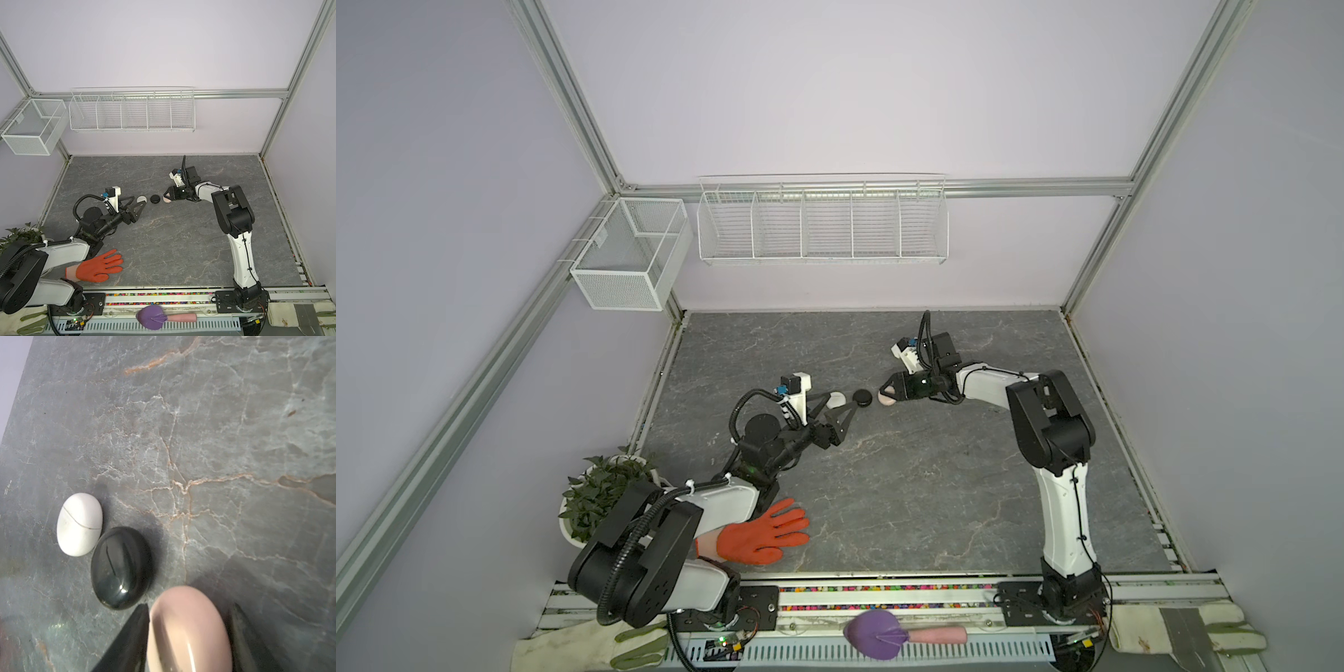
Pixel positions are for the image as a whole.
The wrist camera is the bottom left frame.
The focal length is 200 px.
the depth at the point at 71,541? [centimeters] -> It's about 17.0 centimeters away.
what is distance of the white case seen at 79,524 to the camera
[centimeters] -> Maybe 16.5 centimeters.
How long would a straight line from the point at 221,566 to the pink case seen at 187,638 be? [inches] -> They're about 1.5 inches apart.
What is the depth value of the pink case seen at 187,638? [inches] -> Depth: 3.1 inches.
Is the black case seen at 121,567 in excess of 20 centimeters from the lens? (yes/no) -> no
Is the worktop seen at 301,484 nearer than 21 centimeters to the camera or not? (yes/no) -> yes
